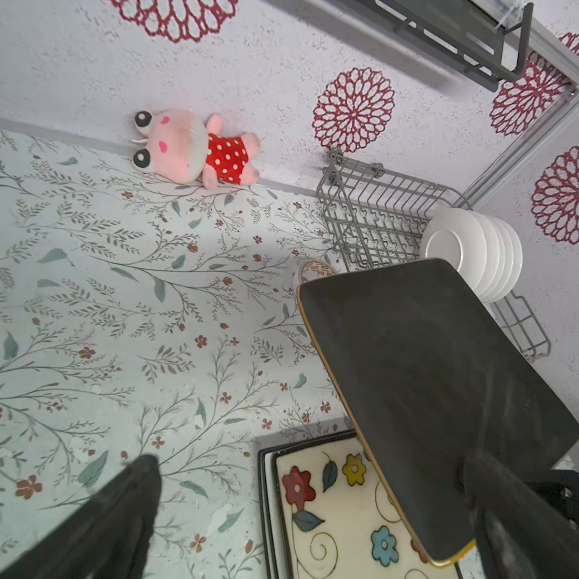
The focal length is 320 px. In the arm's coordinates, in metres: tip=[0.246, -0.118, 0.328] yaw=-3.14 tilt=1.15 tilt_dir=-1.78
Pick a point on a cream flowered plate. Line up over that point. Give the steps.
Cream flowered plate: at (332, 512)
Spot straight below the gripper: (173, 524)
Gap right in the picture ≈ 0.167 m
Gap up in the picture ≈ 0.012 m
Picture right, in the arm's axes = (cos(yaw), sin(yaw)) = (cos(-3.14), sin(-3.14)) = (-1.000, -0.002)
Picture up, in the arm's axes = (-sin(yaw), cos(yaw)) = (0.002, -1.000)
Move = gap right × picture right + gap up × picture up = 0.167 × (-1.000, -0.002) + 0.012 × (0.002, -1.000) = (-0.167, -0.012) m
Goal = tip + move = (0.246, -0.118) + (-0.167, -0.012) = (0.079, -0.130) m
Length of the move = √((-0.167)² + (-0.012)²) = 0.167 m
Already lined up (within 0.02 m)? 0.167 ≥ 0.02, so no
